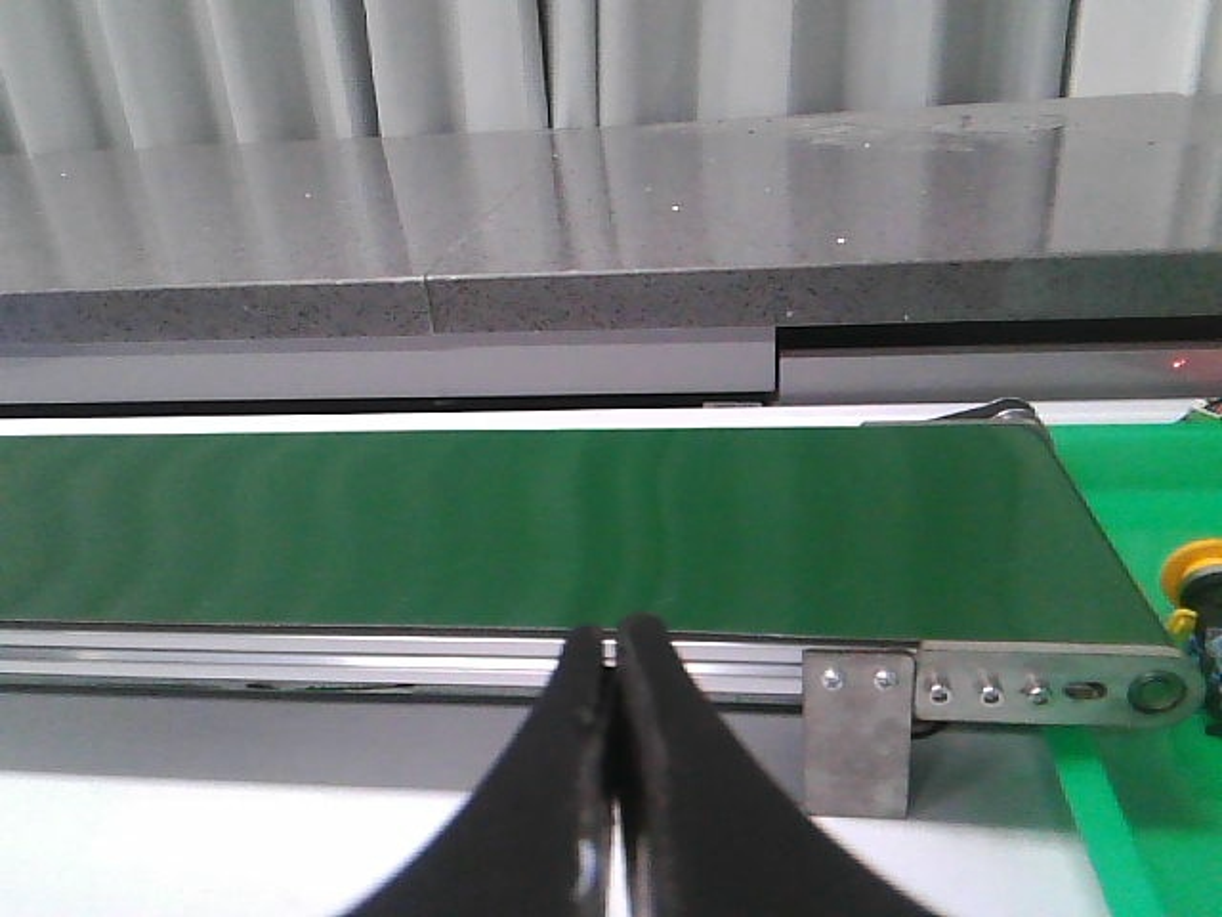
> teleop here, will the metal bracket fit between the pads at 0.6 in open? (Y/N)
N
